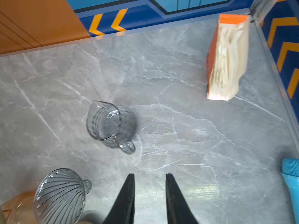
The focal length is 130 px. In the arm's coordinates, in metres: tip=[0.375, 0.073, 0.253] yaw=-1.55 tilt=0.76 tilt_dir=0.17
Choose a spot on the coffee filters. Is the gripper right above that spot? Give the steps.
Coffee filters: pixel (227, 58)
Spot straight below the gripper: (163, 156)
Offset right in the picture ~ 0.143 m
Offset up in the picture ~ 0.189 m
Picture right, in the arm's axes = (cos(yaw), sin(yaw)) = (cos(-1.55), sin(-1.55)) = (0.021, -1.000)
Picture up, in the arm's axes = (-sin(yaw), cos(yaw)) = (1.000, 0.021)
Move = offset right * picture right + offset up * picture up = 0.143 * (0.021, -1.000) + 0.189 * (1.000, 0.021) = (0.192, -0.139) m
New position = tip + move = (0.375, 0.073) + (0.192, -0.139) = (0.567, -0.066) m
Distance to move = sqrt(0.192**2 + (-0.139)**2) = 0.237 m
Lined up (within 0.02 m)? 0.237 >= 0.02, so no
